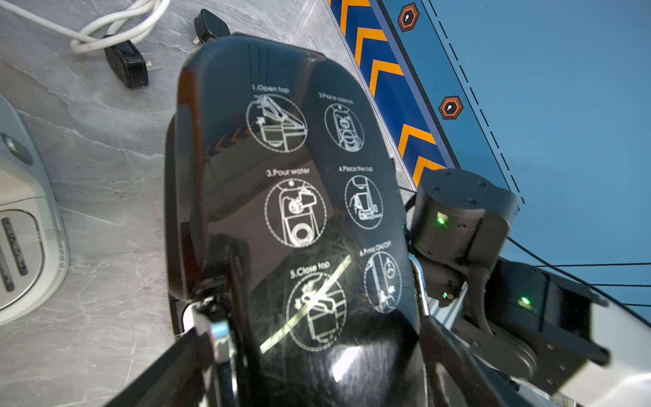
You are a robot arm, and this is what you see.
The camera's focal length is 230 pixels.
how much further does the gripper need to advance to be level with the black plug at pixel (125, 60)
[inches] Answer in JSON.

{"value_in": 8.5}

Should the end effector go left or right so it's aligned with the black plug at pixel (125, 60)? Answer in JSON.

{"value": "left"}

